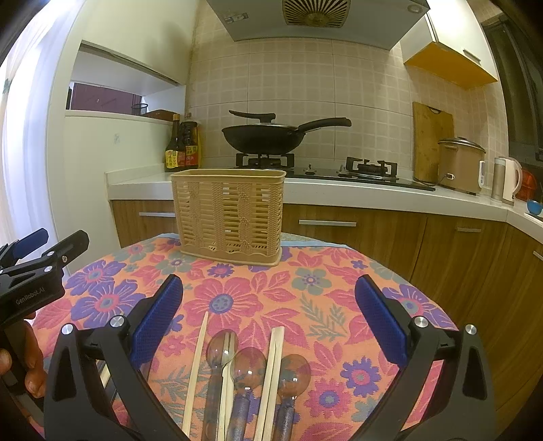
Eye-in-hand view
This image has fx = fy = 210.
Depth to point column 438, row 236, please. Report lengths in inches. -> Roughly 18.6 in from the viewpoint.
checking depth order, point column 112, row 220 or point column 315, row 44 nearer the camera? -> The nearer one is point column 112, row 220.
How much extra distance from the camera does point column 439, row 186 have compared with point column 371, row 289? Report lengths in inches. -> It's 25.3 in deeper.
What's the distance to point column 112, row 201 from the camera position? Report lengths in inches. -> 22.1 in from the camera.
Can you estimate how far point column 315, row 44 is from point column 371, row 289? Report lengths in inches. -> Looks like 48.4 in.
Quick check: how far is point column 112, row 220 from point column 203, row 158? Report lengths in inches. -> About 24.8 in.
Point column 203, row 158 is how far from the camera? Report lengths in inches. -> Around 42.2 in.
Distance of point column 439, row 186 relative to point column 112, row 201? Report lengths in inches. -> It's about 53.1 in.
